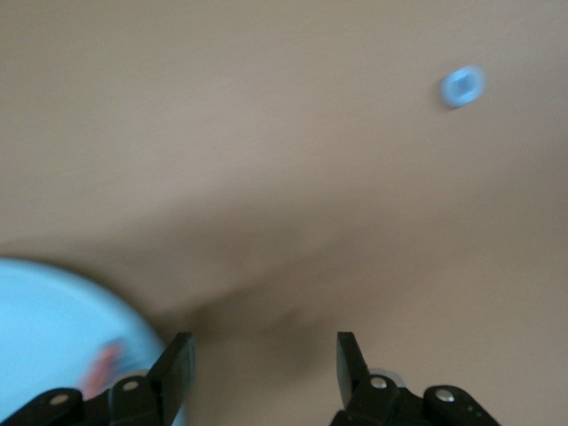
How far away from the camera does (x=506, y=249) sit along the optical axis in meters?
0.265

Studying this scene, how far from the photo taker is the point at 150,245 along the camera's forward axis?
0.690 feet

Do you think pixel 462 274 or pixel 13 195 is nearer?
pixel 13 195

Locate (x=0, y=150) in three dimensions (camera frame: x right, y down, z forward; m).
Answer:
(-0.160, -0.037, 0.190)

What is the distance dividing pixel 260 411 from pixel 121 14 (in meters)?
0.264

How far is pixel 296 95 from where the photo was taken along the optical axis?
0.222m

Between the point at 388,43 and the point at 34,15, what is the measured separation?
0.697ft

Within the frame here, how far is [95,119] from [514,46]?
0.293m

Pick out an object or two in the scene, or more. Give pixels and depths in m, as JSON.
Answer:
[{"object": "blurred salmon-red letter", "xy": [106, 367], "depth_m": 0.200}]

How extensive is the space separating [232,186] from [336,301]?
106 mm

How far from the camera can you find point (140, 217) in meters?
0.208

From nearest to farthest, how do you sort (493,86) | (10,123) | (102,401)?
1. (102,401)
2. (10,123)
3. (493,86)

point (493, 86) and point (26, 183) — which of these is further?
point (493, 86)

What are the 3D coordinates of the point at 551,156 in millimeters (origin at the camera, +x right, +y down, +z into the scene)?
(208, -47, 267)

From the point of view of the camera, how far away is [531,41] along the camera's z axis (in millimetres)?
255

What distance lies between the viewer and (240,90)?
214 mm

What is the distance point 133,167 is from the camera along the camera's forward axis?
0.673 feet

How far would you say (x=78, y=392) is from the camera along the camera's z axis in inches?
4.20
